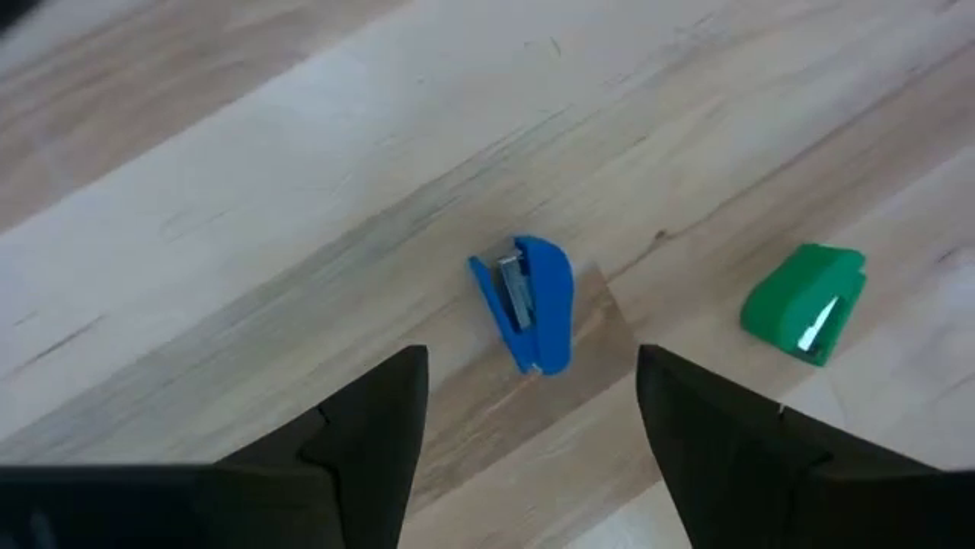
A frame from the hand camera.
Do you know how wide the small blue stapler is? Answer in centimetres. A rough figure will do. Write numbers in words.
Two centimetres.
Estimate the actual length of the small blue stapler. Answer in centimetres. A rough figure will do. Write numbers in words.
Four centimetres.
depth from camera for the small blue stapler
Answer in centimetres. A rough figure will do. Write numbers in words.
Fourteen centimetres.
